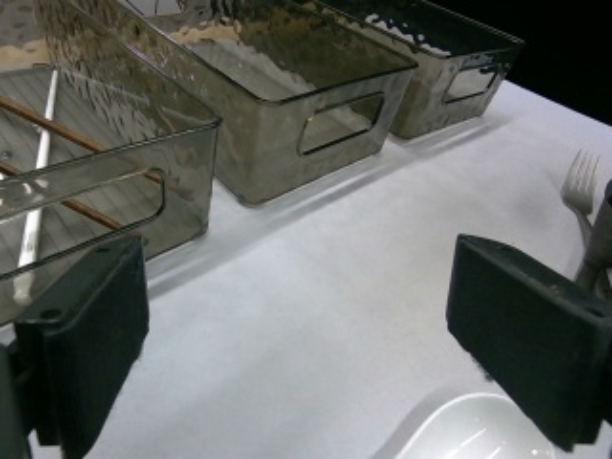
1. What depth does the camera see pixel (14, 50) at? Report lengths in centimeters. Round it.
Approx. 33 cm.
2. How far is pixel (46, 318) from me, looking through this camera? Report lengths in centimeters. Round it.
Approx. 6 cm.
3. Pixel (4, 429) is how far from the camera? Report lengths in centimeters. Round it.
Approx. 4 cm.
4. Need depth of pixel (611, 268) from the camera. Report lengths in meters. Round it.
Approx. 0.31 m.
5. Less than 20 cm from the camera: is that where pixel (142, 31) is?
No.
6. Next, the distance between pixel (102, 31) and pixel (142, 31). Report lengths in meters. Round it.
Approx. 0.03 m.
